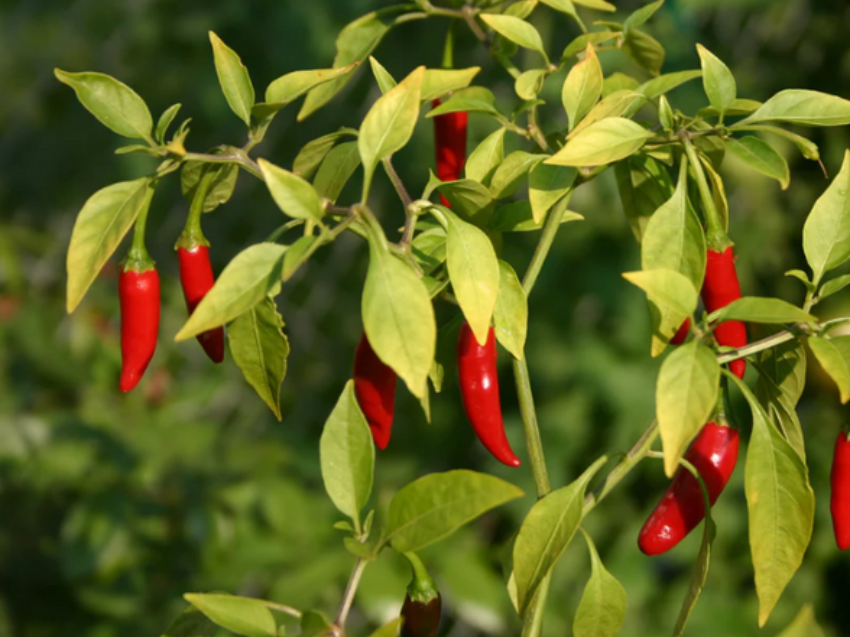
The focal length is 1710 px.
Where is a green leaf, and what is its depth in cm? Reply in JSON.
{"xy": [775, 507], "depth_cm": 60.1}
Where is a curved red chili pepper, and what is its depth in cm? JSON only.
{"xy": [483, 392], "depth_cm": 66.4}
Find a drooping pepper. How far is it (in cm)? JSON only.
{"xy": [138, 305], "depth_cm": 69.0}
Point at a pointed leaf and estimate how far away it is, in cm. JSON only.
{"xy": [100, 234], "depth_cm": 61.3}
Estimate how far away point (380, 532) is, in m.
0.631
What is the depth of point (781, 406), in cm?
66.4
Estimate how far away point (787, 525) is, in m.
0.601
